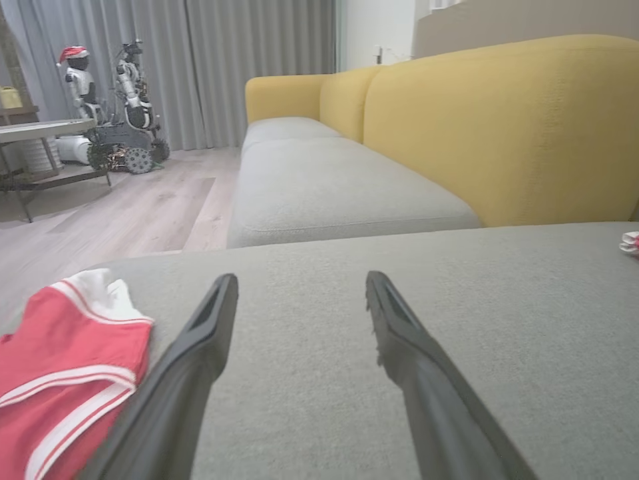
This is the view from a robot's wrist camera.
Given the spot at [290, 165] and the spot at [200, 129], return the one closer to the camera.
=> The spot at [290, 165]
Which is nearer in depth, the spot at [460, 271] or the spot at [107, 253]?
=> The spot at [460, 271]
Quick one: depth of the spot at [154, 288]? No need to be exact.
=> 0.39 m
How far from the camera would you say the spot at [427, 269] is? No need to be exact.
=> 0.41 m
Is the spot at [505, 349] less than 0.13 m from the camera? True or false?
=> False
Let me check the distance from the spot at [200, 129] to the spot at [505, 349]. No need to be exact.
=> 3.76 m
